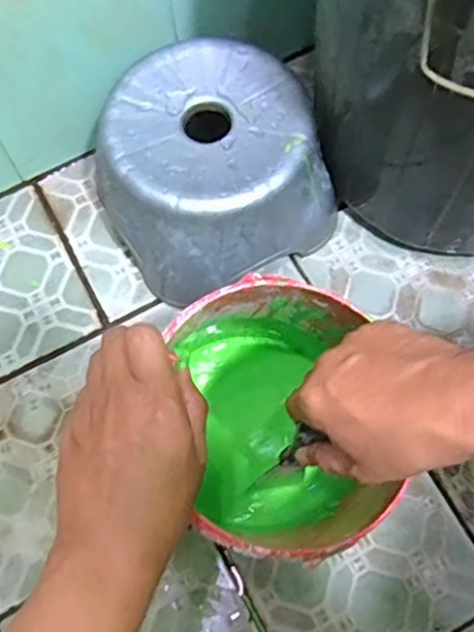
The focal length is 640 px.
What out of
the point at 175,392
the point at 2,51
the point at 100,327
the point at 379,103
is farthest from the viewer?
the point at 100,327

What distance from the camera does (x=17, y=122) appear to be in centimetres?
63.5

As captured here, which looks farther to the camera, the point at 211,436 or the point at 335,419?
the point at 211,436

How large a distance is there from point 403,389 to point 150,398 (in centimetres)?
13.0

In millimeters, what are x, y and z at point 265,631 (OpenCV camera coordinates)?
(24, 272, 539)

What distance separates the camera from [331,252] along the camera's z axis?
2.205 ft

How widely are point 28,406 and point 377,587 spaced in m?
0.364

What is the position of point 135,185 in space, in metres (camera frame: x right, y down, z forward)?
(-0.088, -0.113, 0.560)

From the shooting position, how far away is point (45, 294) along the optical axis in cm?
66.4

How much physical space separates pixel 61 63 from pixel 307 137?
0.241 meters

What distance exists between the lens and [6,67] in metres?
0.583

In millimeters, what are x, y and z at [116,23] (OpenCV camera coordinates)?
(-111, -269, 604)

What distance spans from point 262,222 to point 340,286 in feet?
0.422

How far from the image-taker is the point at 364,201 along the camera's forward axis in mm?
652

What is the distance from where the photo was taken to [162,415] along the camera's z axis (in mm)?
337

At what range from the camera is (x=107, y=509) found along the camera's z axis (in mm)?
320

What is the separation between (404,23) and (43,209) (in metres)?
0.434

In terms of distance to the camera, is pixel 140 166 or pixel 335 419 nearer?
pixel 335 419

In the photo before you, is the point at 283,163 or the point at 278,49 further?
the point at 278,49

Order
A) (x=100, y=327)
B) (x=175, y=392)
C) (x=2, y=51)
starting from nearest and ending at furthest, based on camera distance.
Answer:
1. (x=175, y=392)
2. (x=2, y=51)
3. (x=100, y=327)

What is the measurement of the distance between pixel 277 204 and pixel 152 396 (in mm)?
282

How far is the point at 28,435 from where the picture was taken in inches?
23.97

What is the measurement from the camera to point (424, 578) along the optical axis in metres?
0.552
